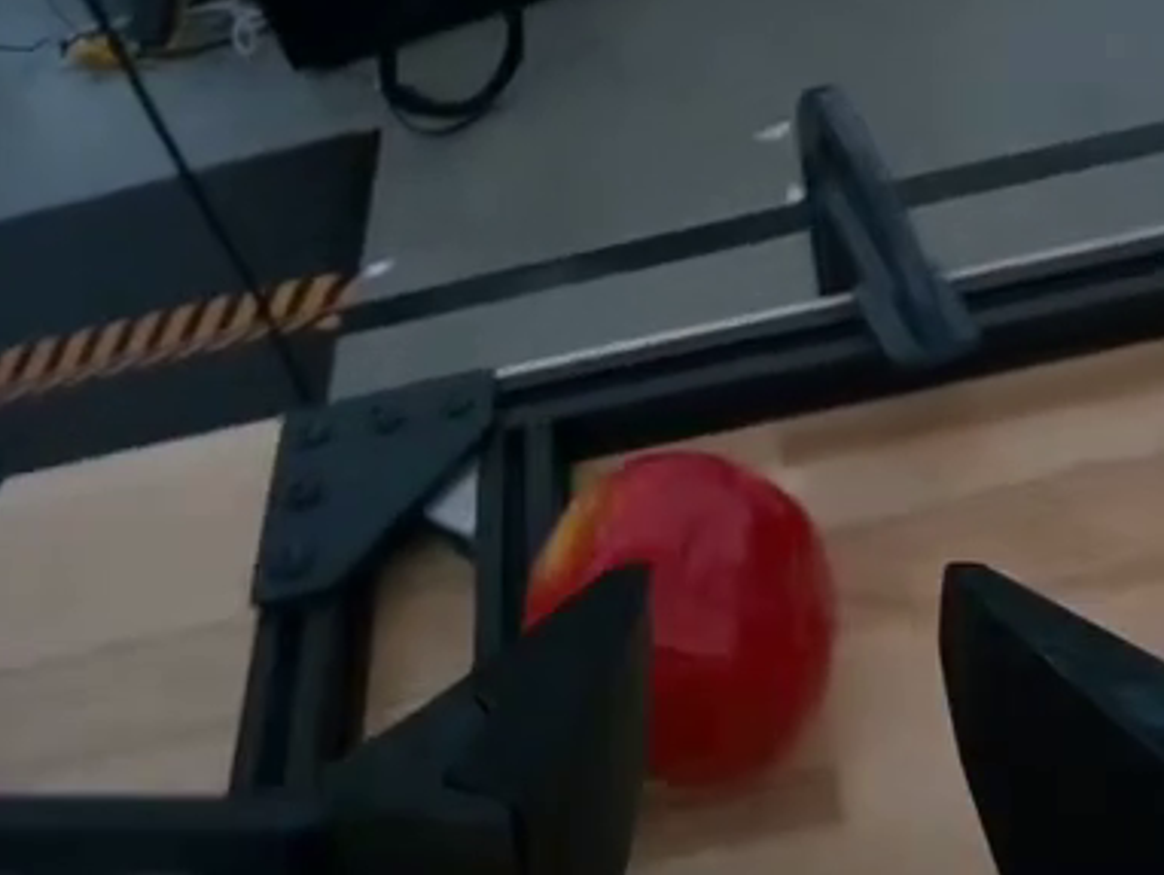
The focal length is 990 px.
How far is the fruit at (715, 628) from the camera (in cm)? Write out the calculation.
Actual size ≈ 6.3 cm
Opposite edges: (595, 484), (800, 730)
Size in pixels = √((800 − 595)² + (730 − 484)²) = 320 px
Distance from the camera = focal length × actual size / size in pixels = 990 × 6.3 / 320 = 19.5 cm
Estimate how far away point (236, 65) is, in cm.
221.2
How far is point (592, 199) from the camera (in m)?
1.69
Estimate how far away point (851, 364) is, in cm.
25.9
